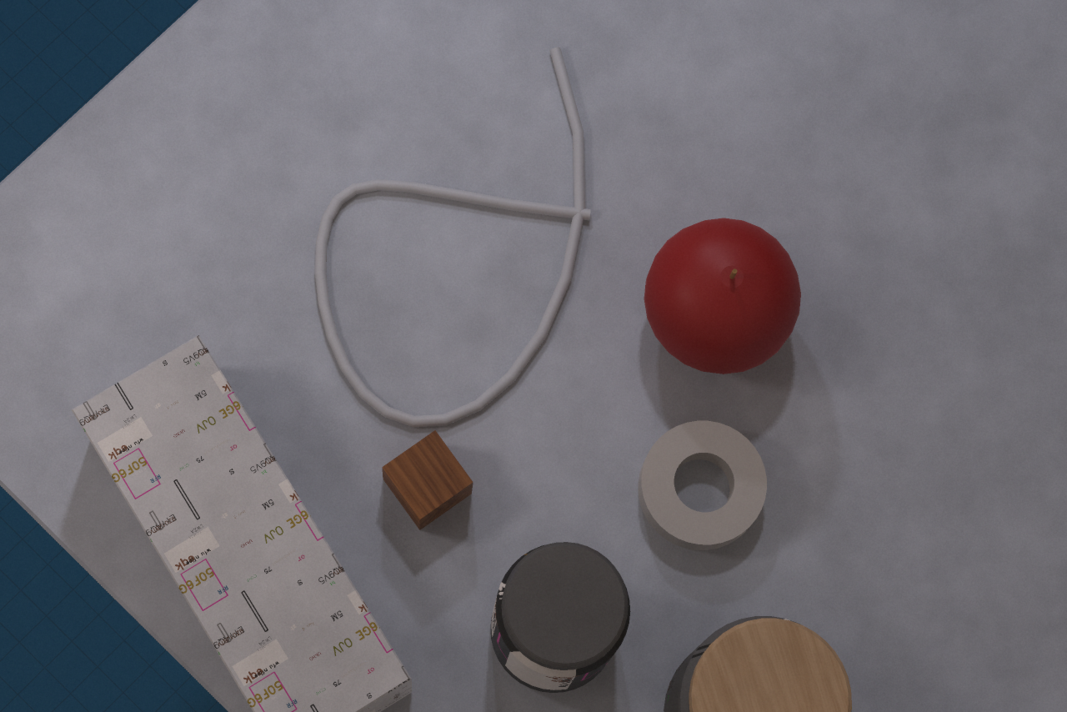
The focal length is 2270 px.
Q1. The block seen at (427, 479) to the jar seen at (559, 617), how far? No need to be exact. Answer in a sentence.
A1. It's about 5 inches.

Q2. Tell me if the box seen at (240, 540) is nearer to the camera than 100 inches.
A2. yep

Q3. Estimate how far from the lens the block seen at (427, 479) is. No need to be exact. Tell me briefly.
A3. 46 inches.

Q4. Camera-to-jar seen at (559, 617) range? No need to be exact. Tell me briefly.
A4. Roughly 43 inches.

Q5. So how far away from us is point (287, 616) in this picture? No need to be exact. Tell me briefly.
A5. 44 inches from the camera.

Q6. How far into the scene is point (284, 683), counting from the camera? No need to be exact. Tell me briefly.
A6. 44 inches from the camera.

Q7. Camera distance of point (328, 593)? No need to be exact. Tell me briefly.
A7. About 44 inches from the camera.

Q8. Give the depth of point (408, 403) relative to the camera. No need to be exact. Answer in a sentence.
A8. Point (408, 403) sits about 48 inches away.

